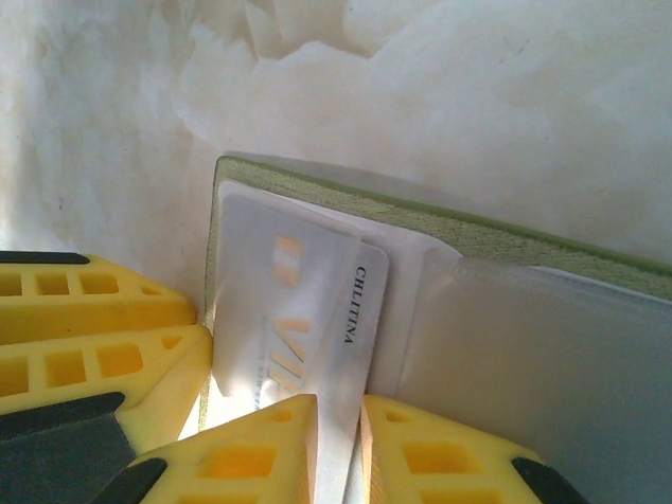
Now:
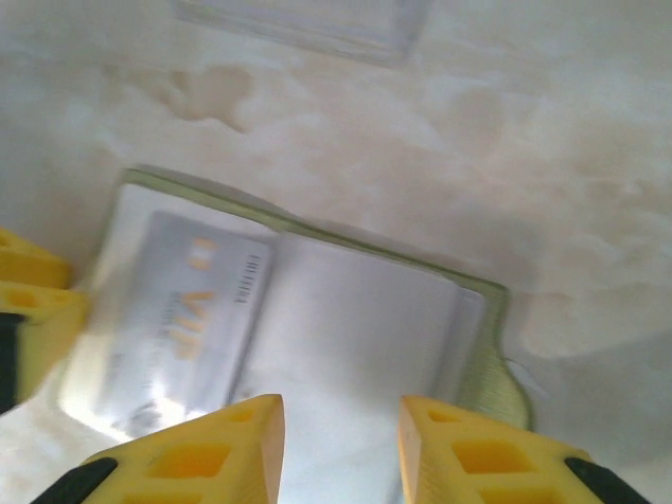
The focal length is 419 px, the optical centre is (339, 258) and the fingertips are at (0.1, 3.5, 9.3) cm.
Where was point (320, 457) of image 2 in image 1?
out of view
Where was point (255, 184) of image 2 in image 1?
[403, 153]
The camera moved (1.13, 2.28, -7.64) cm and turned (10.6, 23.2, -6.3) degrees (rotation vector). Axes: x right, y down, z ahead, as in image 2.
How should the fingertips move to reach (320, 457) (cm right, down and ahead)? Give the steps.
In image 1: out of view, so can't triangulate
Depth by eye ≈ 14.0 cm
Right of the camera = (x − centre x) × depth / focal length = (320 − 339) × 14.0 / 419 = -0.6 cm
Down from the camera = (y − centre y) × depth / focal length = (457 − 258) × 14.0 / 419 = 6.6 cm
Offset = (right, down, depth) − fingertips = (-0.6, 6.6, 14.0) − (0.1, 3.5, 9.3) = (-0.7, 3.1, 4.7) cm
Would closing now pinch that exact spot? no
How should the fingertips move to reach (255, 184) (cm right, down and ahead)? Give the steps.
In image 1: (403, 153)
Lens distortion: small
With the camera's turn undone = (403, 153) rotated by (-10.6, -23.2, 6.3) degrees = (238, 231)
Parallax in y = 231 − 184 = 47 px
Pixels from centre = 231 − 258 = -27 px
Depth = (focal length × move down − pixels from centre × move ahead) / parallax = (419 × 2.28 − (-27) × (-7.64)) / 47 = (955.32 − 206.28) / 47 = 749.04 / 47 = 15.9 cm
Right of the camera = (x − centre x) × depth / focal length = (255 − 339) × 15.9 / 419 = -3.2 cm
Down from the camera = (y − centre y) × depth / focal length = (184 − 258) × 15.9 / 419 = -2.8 cm
Offset = (right, down, depth) − fingertips = (-3.2, -2.8, 15.9) − (0.1, 3.5, 9.3) = (-3.3, -6.3, 6.6) cm
Would closing now pinch that exact spot? no
